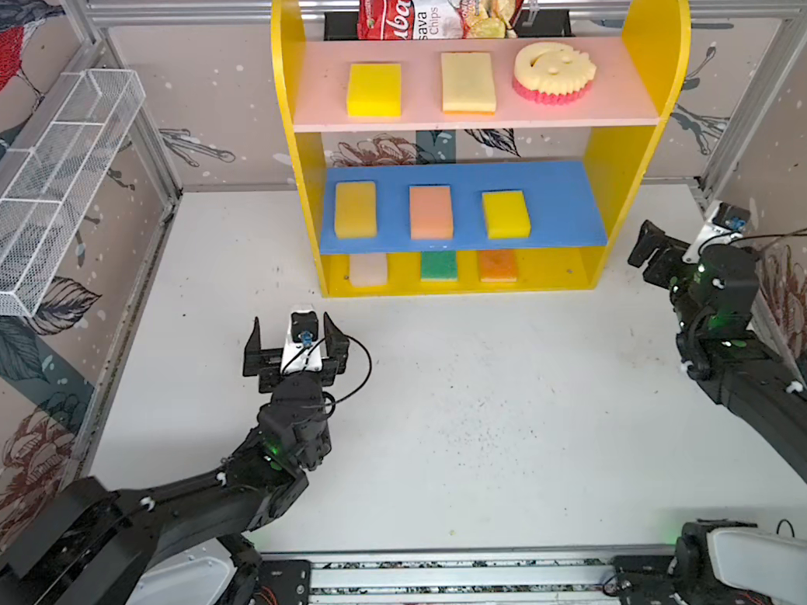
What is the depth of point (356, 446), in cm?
88.2
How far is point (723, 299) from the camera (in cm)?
63.6
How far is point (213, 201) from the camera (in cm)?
123.9
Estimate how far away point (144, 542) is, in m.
0.45
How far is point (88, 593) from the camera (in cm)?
41.9
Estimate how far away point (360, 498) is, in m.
0.83
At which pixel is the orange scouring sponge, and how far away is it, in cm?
(496, 265), 106.2 cm
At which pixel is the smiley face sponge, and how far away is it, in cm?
(550, 74), 75.4 cm
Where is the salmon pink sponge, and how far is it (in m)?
(430, 207), 0.971 m
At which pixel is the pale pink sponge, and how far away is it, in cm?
(367, 269), 104.8 cm
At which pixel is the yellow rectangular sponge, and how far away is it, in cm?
(356, 203), 98.1 cm
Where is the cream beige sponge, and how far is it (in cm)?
(467, 79), 78.2 cm
